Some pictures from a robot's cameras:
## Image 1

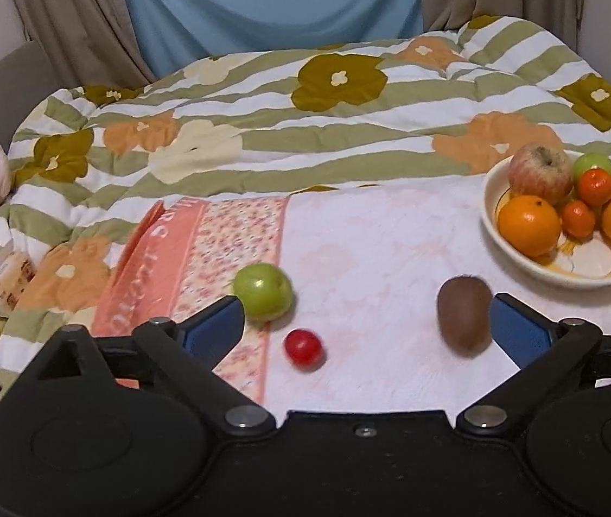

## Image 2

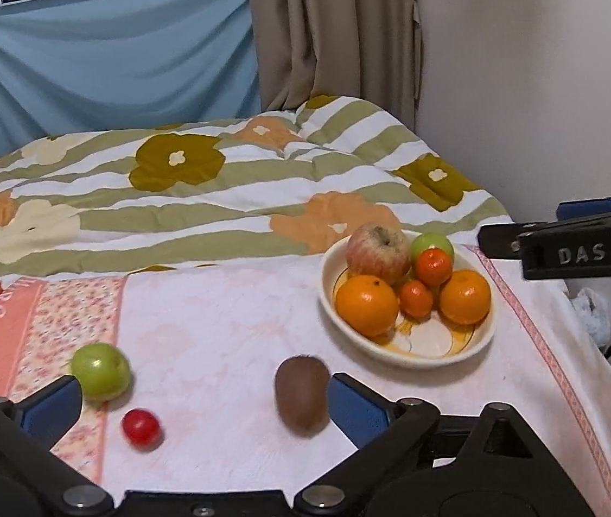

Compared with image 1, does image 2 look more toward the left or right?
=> right
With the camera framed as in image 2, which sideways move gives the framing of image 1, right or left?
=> left
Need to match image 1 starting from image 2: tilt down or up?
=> down
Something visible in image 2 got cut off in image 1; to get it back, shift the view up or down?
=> up
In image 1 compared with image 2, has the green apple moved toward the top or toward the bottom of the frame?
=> toward the top
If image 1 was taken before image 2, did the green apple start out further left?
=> no
